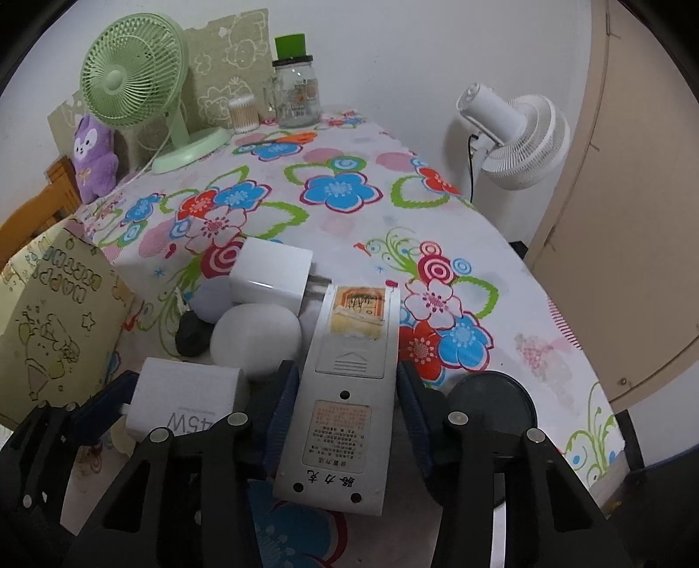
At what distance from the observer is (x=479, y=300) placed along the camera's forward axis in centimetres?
17.0

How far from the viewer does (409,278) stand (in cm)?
18.3

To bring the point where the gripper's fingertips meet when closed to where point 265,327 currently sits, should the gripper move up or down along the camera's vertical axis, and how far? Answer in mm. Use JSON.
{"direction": "up", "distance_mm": 21}

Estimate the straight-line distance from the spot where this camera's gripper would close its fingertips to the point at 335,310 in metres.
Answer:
0.032

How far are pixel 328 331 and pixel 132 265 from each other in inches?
9.32

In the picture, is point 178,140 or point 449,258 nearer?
point 449,258

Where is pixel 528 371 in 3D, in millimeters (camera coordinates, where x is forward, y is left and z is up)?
(136, -113, -45)

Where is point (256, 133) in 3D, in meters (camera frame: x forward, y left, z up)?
(0.416, 0.170, 0.311)

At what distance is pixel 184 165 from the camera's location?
1.187 feet

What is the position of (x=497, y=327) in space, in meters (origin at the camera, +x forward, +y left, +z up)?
(0.156, -0.099, -0.018)

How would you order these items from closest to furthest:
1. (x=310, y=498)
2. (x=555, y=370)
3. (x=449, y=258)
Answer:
(x=310, y=498) → (x=555, y=370) → (x=449, y=258)

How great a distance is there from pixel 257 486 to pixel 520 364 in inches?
6.52

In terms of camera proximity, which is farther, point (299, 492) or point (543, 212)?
point (543, 212)

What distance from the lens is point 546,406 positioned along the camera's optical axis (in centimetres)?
12.0

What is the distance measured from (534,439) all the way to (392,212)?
21.0 cm

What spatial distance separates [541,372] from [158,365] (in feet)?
0.723

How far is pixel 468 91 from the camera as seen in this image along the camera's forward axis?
431 mm

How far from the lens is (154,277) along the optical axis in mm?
198

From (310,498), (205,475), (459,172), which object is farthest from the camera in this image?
(459,172)

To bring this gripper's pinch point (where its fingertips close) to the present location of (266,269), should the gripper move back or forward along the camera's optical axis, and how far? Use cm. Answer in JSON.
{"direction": "forward", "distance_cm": 2.4}

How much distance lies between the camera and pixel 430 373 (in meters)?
0.142

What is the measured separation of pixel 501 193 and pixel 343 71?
0.714 metres

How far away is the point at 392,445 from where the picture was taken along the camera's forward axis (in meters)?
0.119

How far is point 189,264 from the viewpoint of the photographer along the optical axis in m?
0.204

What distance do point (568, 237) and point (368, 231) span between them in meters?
1.121

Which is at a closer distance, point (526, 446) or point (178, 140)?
point (526, 446)

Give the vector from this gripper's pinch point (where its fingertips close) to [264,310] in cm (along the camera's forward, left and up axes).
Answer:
(2.1, 4.8, 3.0)
